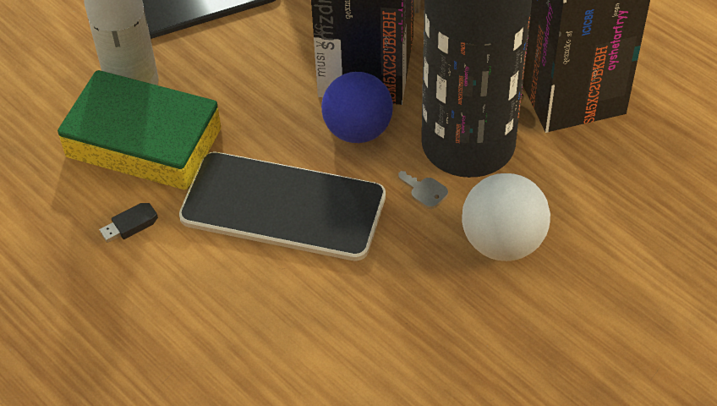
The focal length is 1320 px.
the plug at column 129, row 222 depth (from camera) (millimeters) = 1013
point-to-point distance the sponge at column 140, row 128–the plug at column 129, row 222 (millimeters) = 77
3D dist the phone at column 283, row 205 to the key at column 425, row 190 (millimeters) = 111
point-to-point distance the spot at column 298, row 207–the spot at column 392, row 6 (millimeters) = 169
